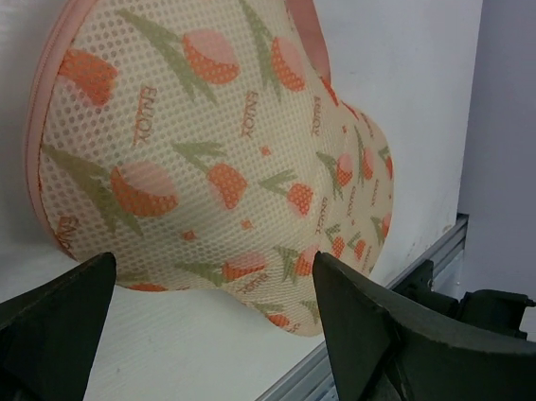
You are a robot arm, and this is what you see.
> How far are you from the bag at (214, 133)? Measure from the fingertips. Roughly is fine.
5cm
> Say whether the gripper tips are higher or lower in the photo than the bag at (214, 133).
lower
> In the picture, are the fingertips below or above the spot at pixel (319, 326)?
above
